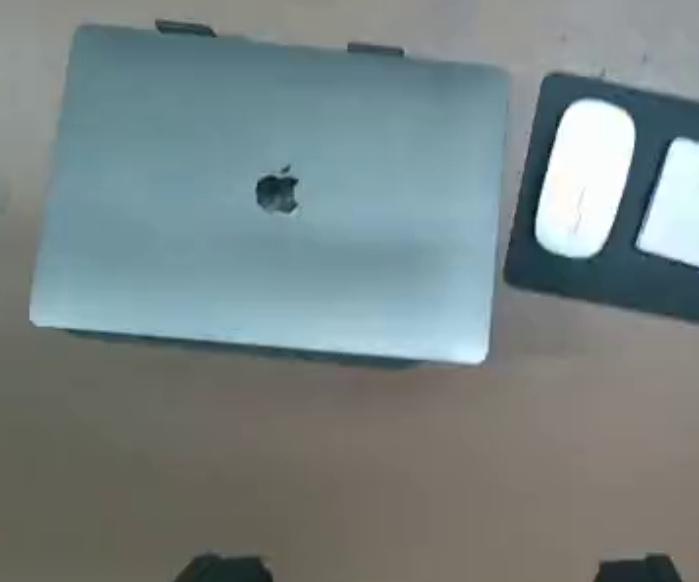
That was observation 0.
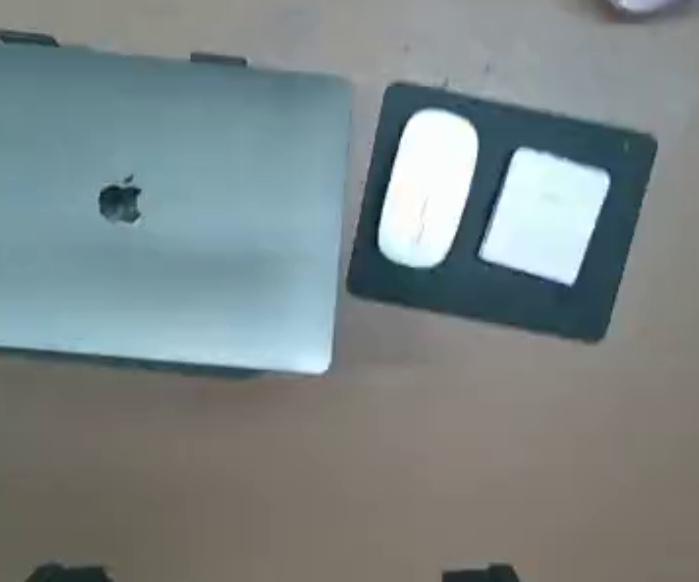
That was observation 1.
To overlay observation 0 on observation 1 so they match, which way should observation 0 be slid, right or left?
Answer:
left
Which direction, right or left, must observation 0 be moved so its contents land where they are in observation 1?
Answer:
left
